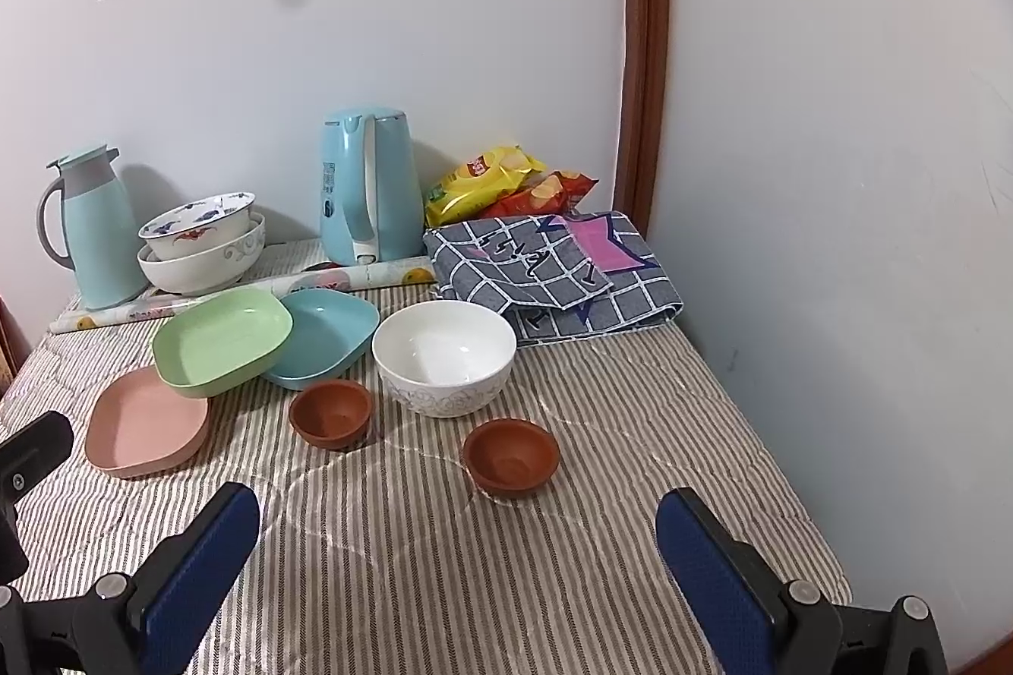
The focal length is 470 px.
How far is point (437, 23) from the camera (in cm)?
56.5
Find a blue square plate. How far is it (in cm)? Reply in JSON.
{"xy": [332, 326], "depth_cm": 51.1}
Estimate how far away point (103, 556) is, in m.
0.280
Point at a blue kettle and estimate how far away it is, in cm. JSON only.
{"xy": [370, 185], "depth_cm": 53.4}
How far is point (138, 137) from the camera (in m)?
0.562
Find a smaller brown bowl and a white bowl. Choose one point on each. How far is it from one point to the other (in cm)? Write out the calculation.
Smaller brown bowl: at (509, 459), depth ≈ 36.7 cm
White bowl: at (442, 356), depth ≈ 45.0 cm
Difference in the image plane ≈ 10.0 cm
Depth difference = 45.0 − 36.7 = 8.3 cm
Total distance = √(difference in the image plane² + depth difference²) = √(10.0² + 8.3²) = 13.0 cm
